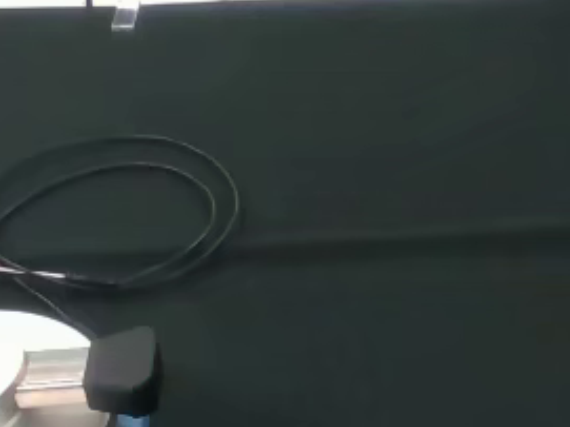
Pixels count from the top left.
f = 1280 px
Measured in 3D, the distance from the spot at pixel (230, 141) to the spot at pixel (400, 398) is 28 centimeters.
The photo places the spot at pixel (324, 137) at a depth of 91 centimeters.
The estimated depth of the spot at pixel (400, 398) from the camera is 69 centimeters.
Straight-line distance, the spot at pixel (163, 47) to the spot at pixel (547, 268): 40 centimeters.
